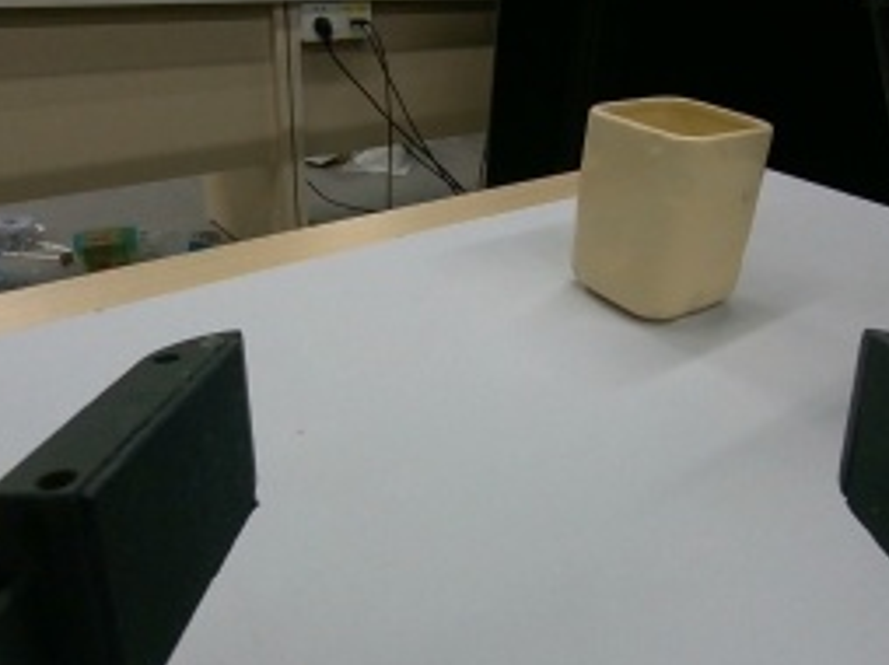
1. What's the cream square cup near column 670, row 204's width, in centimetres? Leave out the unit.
10.3
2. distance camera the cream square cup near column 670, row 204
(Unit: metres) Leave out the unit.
0.421
